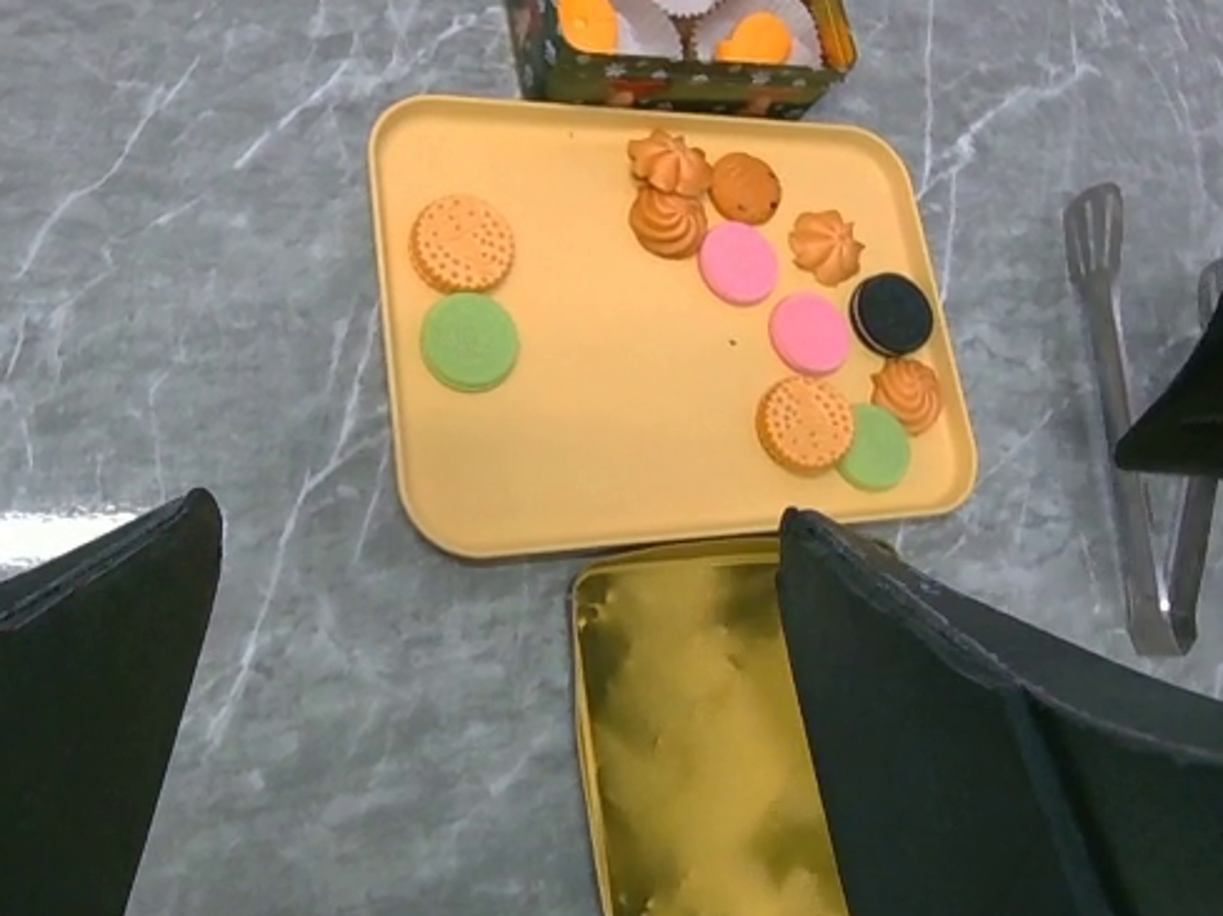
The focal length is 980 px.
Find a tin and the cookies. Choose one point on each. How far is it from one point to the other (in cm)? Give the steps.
Tin: at (664, 81), depth ~ 48.1 cm
Cookies: at (739, 264), depth ~ 50.2 cm
Gap in the image plane ~ 9.6 cm
Depth gap = 50.2 - 48.1 = 2.1 cm
Distance = sqrt(gap in the image plane**2 + depth gap**2) = sqrt(9.6**2 + 2.1**2) = 9.8 cm
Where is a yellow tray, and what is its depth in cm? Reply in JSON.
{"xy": [563, 454], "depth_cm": 44.8}
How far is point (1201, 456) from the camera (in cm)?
40.7
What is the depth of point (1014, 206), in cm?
59.2
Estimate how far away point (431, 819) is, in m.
0.39
